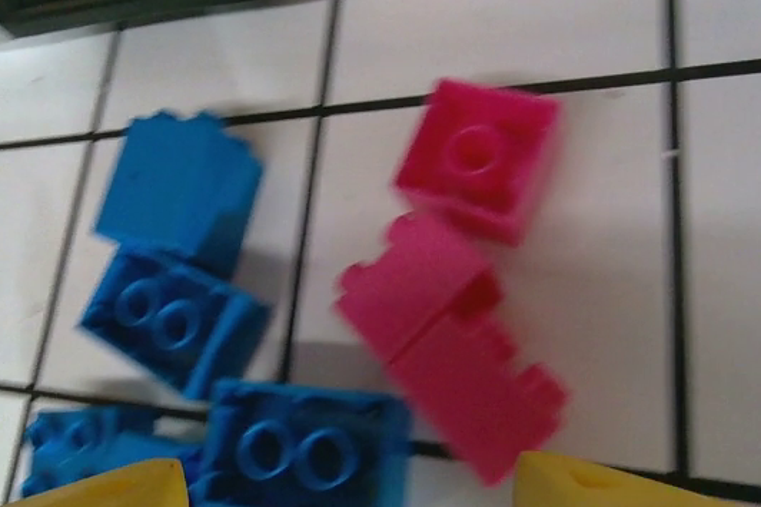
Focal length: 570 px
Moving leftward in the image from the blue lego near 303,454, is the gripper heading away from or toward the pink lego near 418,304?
away from
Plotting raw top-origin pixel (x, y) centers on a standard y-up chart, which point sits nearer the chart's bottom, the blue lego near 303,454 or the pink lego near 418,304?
the pink lego
